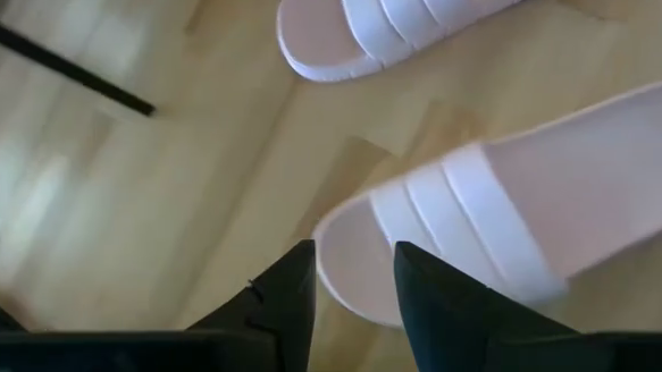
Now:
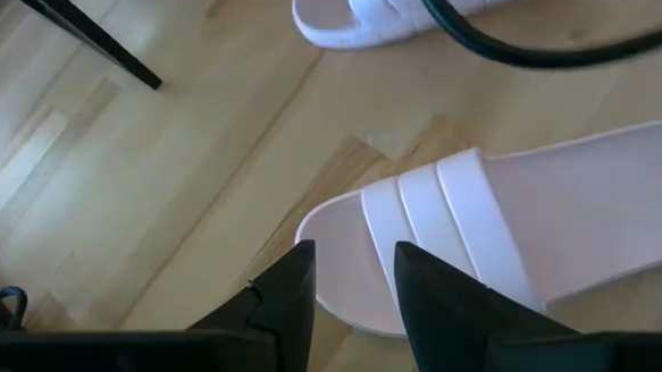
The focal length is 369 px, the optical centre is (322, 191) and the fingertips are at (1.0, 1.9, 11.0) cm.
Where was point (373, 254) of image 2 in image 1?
[388, 254]
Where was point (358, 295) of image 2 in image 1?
[380, 294]
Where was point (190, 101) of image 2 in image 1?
[184, 123]
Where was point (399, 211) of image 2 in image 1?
[410, 210]
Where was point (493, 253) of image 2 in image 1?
[507, 239]
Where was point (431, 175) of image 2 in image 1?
[438, 172]
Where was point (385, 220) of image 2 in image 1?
[397, 220]
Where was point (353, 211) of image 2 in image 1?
[365, 214]
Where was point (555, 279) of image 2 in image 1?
[570, 254]
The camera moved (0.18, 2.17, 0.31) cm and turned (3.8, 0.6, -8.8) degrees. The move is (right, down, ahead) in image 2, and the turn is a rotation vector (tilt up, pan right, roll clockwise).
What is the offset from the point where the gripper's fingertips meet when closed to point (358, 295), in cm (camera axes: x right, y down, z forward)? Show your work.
Match in image 1: (380, 294)
Lens distortion: small
With the camera's turn undone = (380, 294) rotated by (-3.8, -0.6, 8.8) degrees = (359, 328)
Parallax in y = 328 - 295 = 33 px
Pixels from centre = 328 - 191 = 137 px
Depth = (focal length × move down - pixels from centre × move ahead) / parallax = (369 × 2.17 - 137 × 0.31) / 33 = (800.73 - 42.47) / 33 = 758.26 / 33 = 23.0 cm
Right of the camera = (x - centre x) × depth / focal length = (358 - 322) × 23.0 / 369 = 2.2 cm
Down from the camera = (y - centre y) × depth / focal length = (295 - 191) × 23.0 / 369 = 6.5 cm
From the fingertips = (right, down, depth) - fingertips = (2.2, 6.5, 23.0) - (1.0, 1.9, 11.0) = (1.2, 4.6, 12.0) cm
Is that point where the fingertips would close? no
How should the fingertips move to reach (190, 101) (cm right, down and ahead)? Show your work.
Match in image 1: (184, 123)
Lens distortion: small
With the camera's turn undone = (184, 123) rotated by (-3.8, -0.6, 8.8) degrees = (191, 127)
Parallax in y = 127 - 101 = 26 px
Pixels from centre = 127 - 191 = -64 px
Depth = (focal length × move down - pixels from centre × move ahead) / parallax = (369 × 2.17 - (-64) × 0.31) / 26 = (800.73 - (-19.84)) / 26 = 820.57 / 26 = 31.6 cm
Right of the camera = (x - centre x) × depth / focal length = (190 - 322) × 31.6 / 369 = -11.3 cm
Down from the camera = (y - centre y) × depth / focal length = (101 - 191) × 31.6 / 369 = -7.7 cm
From the fingertips = (right, down, depth) - fingertips = (-11.3, -7.7, 31.6) - (1.0, 1.9, 11.0) = (-12.3, -9.6, 20.6) cm
Is that point where the fingertips would close? no
